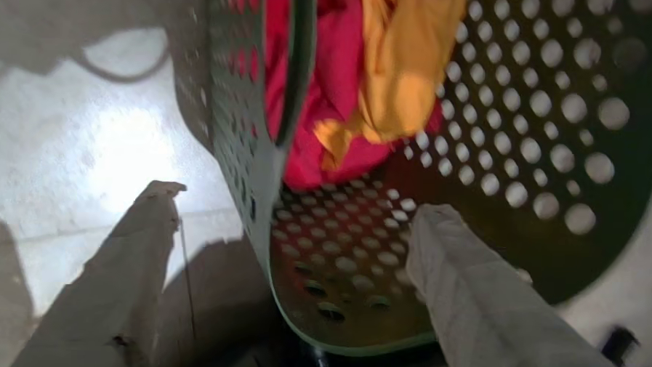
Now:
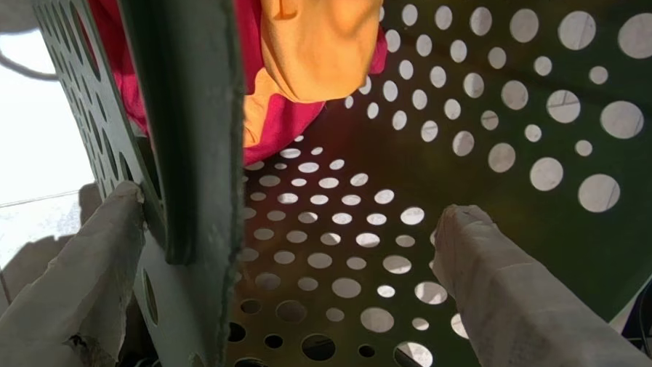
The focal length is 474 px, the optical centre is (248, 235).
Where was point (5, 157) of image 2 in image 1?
[209, 181]
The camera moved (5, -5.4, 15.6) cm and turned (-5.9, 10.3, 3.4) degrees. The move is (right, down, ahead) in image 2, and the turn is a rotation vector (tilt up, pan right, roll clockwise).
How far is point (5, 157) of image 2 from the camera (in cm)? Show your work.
Match in image 1: (209, 181)
Lens distortion: small
Corrected for the turn = (209, 181) rotated by (5.9, -10.3, -3.4) degrees = (115, 133)
Disparity in x = 115 - 5 = 110 px
Pixels from centre = 115 - 248 = -133 px
Depth = (focal length * move right - pixels from centre * move ahead) / disparity = (474 * 5 - (-133) * 15.6) / 110 = (2370 - (-2074.8)) / 110 = 4444.8 / 110 = 40.4 cm
